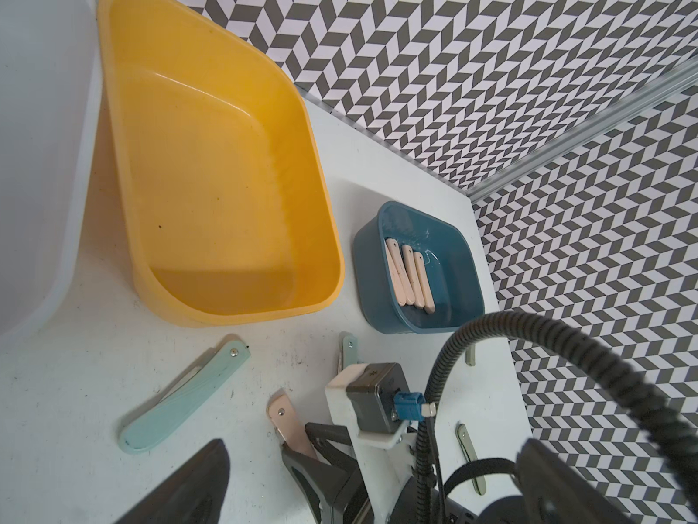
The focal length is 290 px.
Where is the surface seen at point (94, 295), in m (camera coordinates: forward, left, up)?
(0.208, 0.179, -0.022)

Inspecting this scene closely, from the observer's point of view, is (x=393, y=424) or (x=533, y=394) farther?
(x=533, y=394)

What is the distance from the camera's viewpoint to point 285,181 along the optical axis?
1.086 feet

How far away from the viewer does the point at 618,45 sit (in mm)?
486

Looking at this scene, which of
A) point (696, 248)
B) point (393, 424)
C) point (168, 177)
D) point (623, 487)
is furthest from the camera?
point (623, 487)

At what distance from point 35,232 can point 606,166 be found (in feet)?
2.924

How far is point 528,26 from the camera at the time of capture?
436 mm

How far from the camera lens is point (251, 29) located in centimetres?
37.5

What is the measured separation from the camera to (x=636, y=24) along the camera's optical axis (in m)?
0.457

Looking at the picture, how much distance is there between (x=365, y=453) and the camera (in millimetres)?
185

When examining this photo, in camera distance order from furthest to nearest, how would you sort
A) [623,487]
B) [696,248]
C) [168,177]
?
[623,487]
[696,248]
[168,177]

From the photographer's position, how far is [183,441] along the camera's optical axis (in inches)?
8.45

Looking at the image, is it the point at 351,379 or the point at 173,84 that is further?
the point at 173,84

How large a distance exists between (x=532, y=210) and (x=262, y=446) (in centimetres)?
76.8

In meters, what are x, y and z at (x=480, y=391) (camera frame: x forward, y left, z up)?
(0.533, -0.245, -0.227)

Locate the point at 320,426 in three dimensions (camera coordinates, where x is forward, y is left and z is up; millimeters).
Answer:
(268, 26, -144)

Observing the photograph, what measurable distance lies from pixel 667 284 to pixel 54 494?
2.875 feet

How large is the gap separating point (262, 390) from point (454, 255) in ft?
1.304

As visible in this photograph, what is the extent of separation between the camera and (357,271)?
38.2 centimetres

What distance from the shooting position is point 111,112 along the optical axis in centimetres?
18.2

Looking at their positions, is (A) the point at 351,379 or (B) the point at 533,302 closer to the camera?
(A) the point at 351,379

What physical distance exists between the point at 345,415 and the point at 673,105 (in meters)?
0.816

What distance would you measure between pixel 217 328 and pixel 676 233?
0.799 metres
